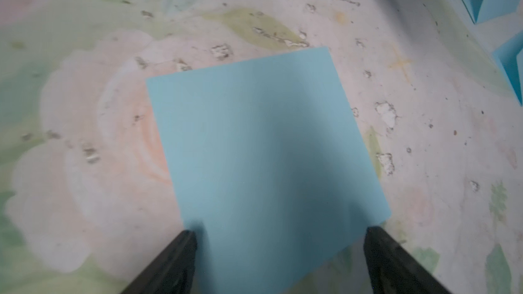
For this image, determine the depth of the paper seen at (280, 194). [cm] Roughly is fine. Answer: 12 cm
